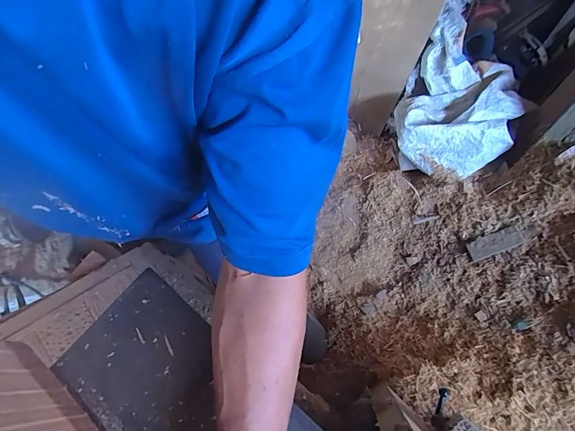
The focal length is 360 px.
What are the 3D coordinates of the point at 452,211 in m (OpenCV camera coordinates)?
(0.460, -0.011, 0.995)

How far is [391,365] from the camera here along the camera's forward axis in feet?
2.725

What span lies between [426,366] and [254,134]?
2.386 feet

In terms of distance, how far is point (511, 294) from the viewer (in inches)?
33.40

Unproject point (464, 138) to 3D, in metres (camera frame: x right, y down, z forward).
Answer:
(0.499, -0.215, 1.016)

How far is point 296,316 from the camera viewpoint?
30.0 centimetres

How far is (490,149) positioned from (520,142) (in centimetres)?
10.2

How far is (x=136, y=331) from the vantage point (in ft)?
1.351

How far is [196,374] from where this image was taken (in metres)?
0.390

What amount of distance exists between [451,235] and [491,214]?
115 mm

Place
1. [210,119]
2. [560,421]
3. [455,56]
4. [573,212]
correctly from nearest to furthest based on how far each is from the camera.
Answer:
[210,119] < [560,421] < [573,212] < [455,56]

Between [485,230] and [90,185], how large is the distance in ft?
2.981

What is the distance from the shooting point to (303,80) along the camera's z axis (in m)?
0.227

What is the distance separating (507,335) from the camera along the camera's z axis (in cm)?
80.9

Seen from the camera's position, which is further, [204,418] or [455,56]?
[455,56]

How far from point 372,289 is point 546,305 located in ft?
1.428

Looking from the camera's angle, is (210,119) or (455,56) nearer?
(210,119)

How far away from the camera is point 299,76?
22.5 centimetres

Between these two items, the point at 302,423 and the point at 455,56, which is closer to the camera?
the point at 302,423

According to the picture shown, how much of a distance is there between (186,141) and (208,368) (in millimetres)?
243

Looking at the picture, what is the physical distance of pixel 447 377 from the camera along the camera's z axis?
29.97 inches

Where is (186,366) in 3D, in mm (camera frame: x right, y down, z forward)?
(-109, 164, 392)

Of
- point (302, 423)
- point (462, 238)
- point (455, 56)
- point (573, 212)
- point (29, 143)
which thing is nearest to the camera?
point (29, 143)
